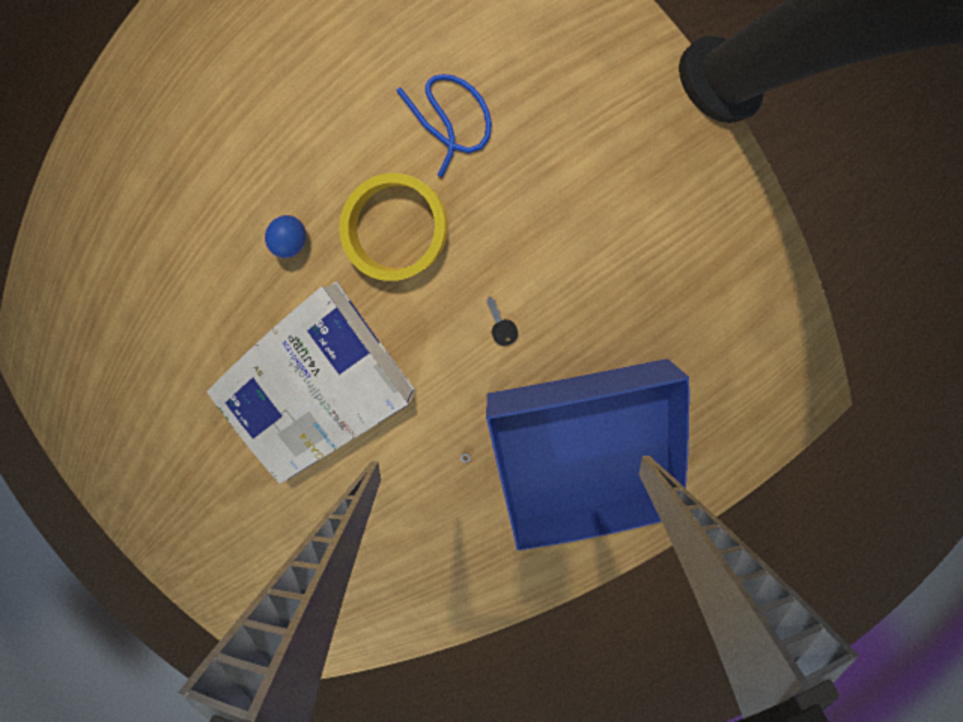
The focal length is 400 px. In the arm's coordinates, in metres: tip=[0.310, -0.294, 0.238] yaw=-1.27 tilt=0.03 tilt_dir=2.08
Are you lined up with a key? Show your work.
Key: pixel (501, 327)
Where the gripper would land: (503, 330)
Gap right in the picture: about -0.001 m
Gap up in the picture: about 0.003 m
Picture right, in the arm's axes = (cos(yaw), sin(yaw)) = (cos(-1.27), sin(-1.27)) = (0.296, -0.955)
Picture up, in the arm's axes = (-sin(yaw), cos(yaw)) = (0.955, 0.296)
Move = gap right * picture right + gap up * picture up = -0.001 * (0.296, -0.955) + 0.003 * (0.955, 0.296) = (0.003, 0.002) m
Goal = tip + move = (0.310, -0.294) + (0.003, 0.002) = (0.313, -0.292) m
Length of the move = sqrt(0.003^2 + 0.002^2) = 0.004 m
Lined up (within 0.02 m)? 0.004 < 0.02, so yes
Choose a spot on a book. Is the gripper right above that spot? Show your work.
Book: pixel (310, 385)
Where the gripper would land: (503, 330)
Gap right in the picture: about -0.181 m
Gap up in the picture: about -0.042 m
Picture right, in the arm's axes = (cos(yaw), sin(yaw)) = (cos(-1.27), sin(-1.27)) = (0.296, -0.955)
Picture up, in the arm's axes = (-sin(yaw), cos(yaw)) = (0.955, 0.296)
Move = gap right * picture right + gap up * picture up = -0.181 * (0.296, -0.955) + (-0.042) * (0.955, 0.296) = (-0.094, 0.160) m
Goal = tip + move = (0.310, -0.294) + (-0.094, 0.160) = (0.216, -0.134) m
Length of the move = sqrt((-0.094)^2 + 0.160^2) = 0.186 m
Lined up (within 0.02 m)? 0.186 >= 0.02, so no
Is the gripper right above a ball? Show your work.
Ball: pixel (285, 236)
Where the gripper would land: (503, 330)
Gap right in the picture: about -0.188 m
Gap up in the picture: about 0.097 m
Picture right, in the arm's axes = (cos(yaw), sin(yaw)) = (cos(-1.27), sin(-1.27)) = (0.296, -0.955)
Picture up, in the arm's axes = (-sin(yaw), cos(yaw)) = (0.955, 0.296)
Move = gap right * picture right + gap up * picture up = -0.188 * (0.296, -0.955) + 0.097 * (0.955, 0.296) = (0.037, 0.208) m
Goal = tip + move = (0.310, -0.294) + (0.037, 0.208) = (0.347, -0.086) m
Length of the move = sqrt(0.037^2 + 0.208^2) = 0.211 m
Lined up (within 0.02 m)? 0.211 >= 0.02, so no
